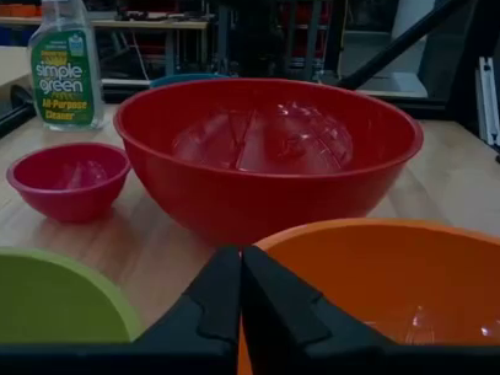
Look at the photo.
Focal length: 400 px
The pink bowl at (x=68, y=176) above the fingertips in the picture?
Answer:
yes
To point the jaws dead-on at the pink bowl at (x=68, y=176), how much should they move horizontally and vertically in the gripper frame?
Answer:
left 0.168 meters, down 0.071 meters
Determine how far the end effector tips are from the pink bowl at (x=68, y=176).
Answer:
0.366 meters
